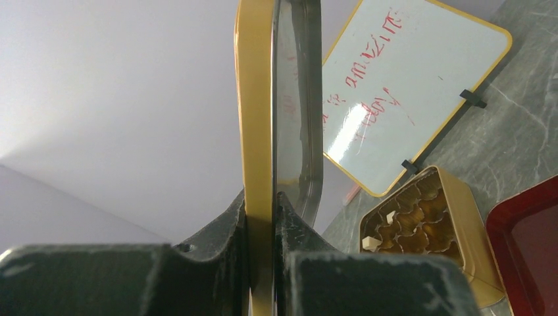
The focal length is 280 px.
Euclidean the surface at x=485, y=83–the surface at x=108, y=146 ... 33.5 inches
sensor-to-surface at x=254, y=117 distance ... 3.4 inches
the surface at x=525, y=242 depth estimate ... 11.9 inches
foreground pick, the surface at x=455, y=132 vs the surface at x=530, y=259 ... the surface at x=530, y=259
the surface at x=108, y=146 depth estimate ... 29.3 inches
farther one between the surface at x=325, y=55 and the surface at x=485, y=83 ... the surface at x=325, y=55
